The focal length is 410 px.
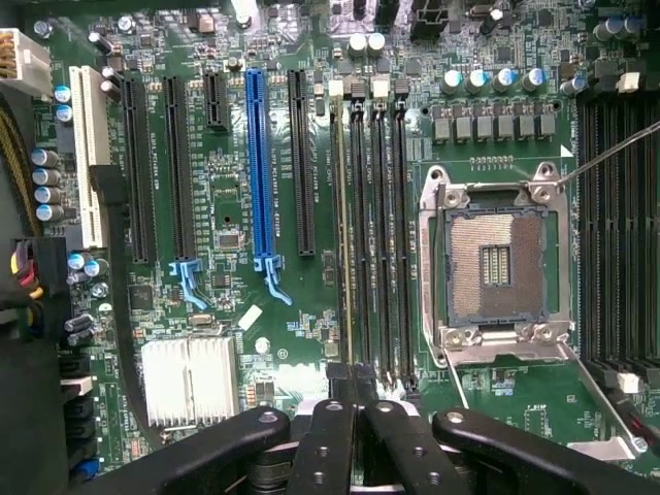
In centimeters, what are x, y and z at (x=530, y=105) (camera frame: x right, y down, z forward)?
(10.2, -7.4, 20.3)

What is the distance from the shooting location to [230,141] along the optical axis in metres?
0.20

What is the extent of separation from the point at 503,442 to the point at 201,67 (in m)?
0.20

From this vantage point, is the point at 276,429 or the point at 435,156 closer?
the point at 276,429

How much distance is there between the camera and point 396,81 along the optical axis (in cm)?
18.5

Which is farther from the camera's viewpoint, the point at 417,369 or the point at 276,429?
the point at 417,369

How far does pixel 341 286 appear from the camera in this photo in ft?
0.68

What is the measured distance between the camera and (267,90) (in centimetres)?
20.3

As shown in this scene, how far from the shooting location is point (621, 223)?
206 mm

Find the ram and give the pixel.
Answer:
(342,226)

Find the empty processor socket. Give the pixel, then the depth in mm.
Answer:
[495,264], 206 mm

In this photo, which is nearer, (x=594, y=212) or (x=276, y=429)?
(x=276, y=429)

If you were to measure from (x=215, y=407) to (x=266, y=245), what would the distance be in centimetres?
8.7

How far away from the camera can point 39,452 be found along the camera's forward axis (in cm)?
17.4

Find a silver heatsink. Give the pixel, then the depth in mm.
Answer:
(189, 375), 202 mm

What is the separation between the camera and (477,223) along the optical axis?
0.20 metres

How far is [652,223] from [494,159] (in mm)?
87

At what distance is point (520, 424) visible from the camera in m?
0.21

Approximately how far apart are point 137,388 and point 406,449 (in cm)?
16.8

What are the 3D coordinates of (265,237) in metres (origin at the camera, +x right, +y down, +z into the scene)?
(-0.031, -0.007, 0.200)
